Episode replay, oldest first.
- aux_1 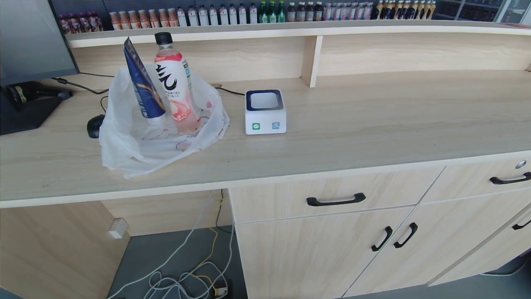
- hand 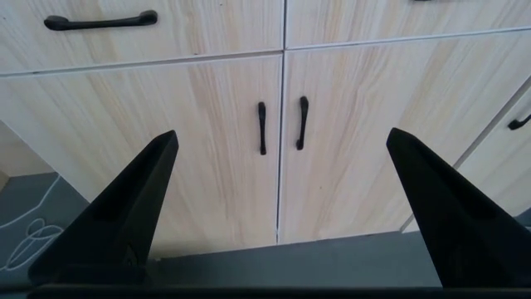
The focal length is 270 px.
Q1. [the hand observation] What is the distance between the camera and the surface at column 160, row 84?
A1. 41.4 cm

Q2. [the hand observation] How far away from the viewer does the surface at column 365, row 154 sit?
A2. 65.1 cm

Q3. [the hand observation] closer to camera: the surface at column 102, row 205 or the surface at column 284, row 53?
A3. the surface at column 102, row 205

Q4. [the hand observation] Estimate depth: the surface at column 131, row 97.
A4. 42.3 cm

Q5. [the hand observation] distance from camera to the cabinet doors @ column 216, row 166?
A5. 59.0 cm

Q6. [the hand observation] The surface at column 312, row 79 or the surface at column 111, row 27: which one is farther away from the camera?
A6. the surface at column 312, row 79

